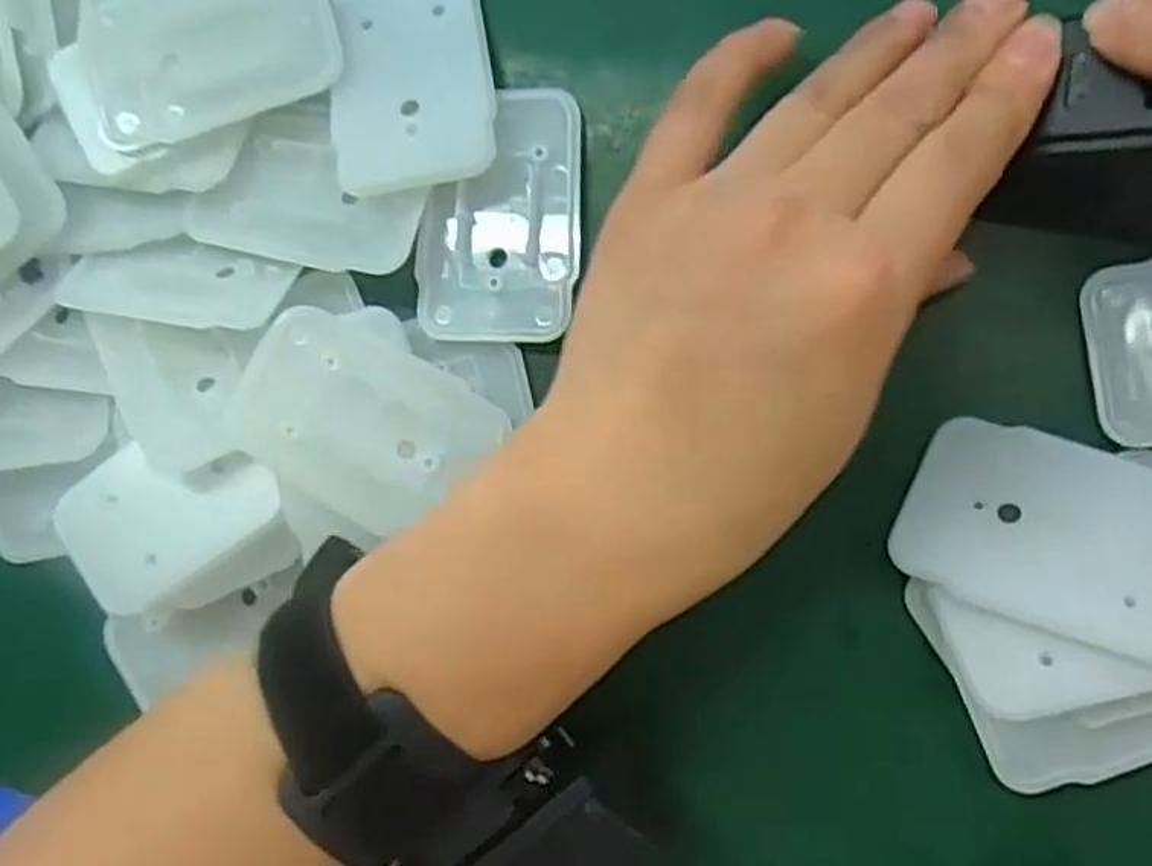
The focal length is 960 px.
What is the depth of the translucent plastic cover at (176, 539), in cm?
26.6
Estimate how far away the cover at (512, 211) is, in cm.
26.0
